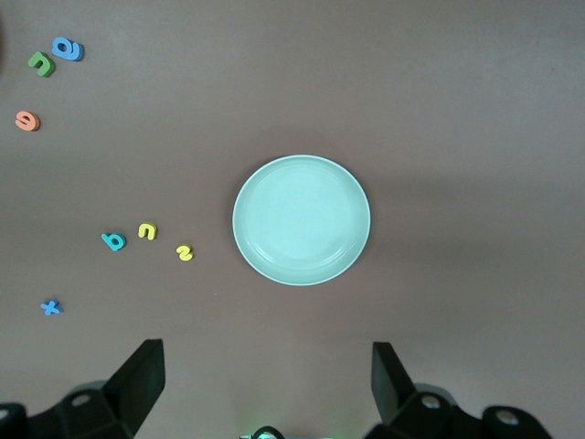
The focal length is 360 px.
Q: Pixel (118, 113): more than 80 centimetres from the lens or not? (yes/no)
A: no
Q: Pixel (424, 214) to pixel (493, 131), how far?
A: 14.8 centimetres
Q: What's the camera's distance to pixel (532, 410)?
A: 64.5 centimetres
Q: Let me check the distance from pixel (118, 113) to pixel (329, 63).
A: 29.6 centimetres
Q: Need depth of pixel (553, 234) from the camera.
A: 53.9 centimetres
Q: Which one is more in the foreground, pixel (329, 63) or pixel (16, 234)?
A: pixel (329, 63)
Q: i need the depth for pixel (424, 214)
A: 53.0 centimetres
